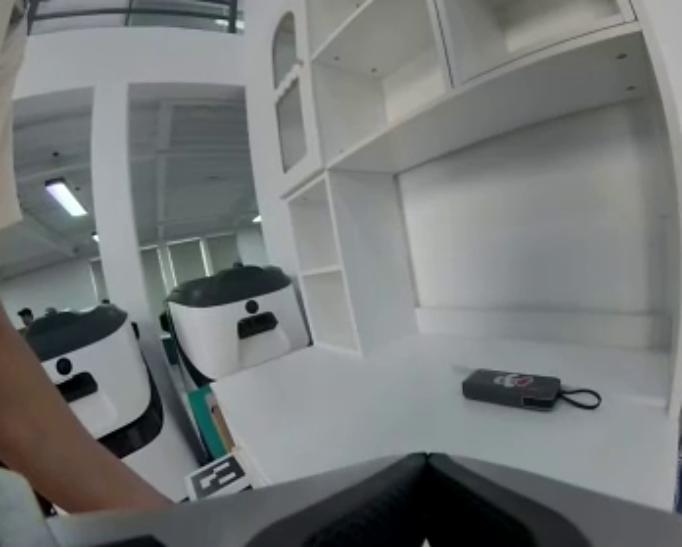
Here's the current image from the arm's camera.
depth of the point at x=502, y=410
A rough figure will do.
373 mm
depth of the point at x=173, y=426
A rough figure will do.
1096 mm
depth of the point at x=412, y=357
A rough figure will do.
701 mm
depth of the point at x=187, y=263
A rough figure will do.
6180 mm
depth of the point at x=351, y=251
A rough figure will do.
803 mm
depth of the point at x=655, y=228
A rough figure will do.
342 mm
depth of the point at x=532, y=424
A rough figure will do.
316 mm
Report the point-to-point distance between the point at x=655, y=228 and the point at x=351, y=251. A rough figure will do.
698 mm
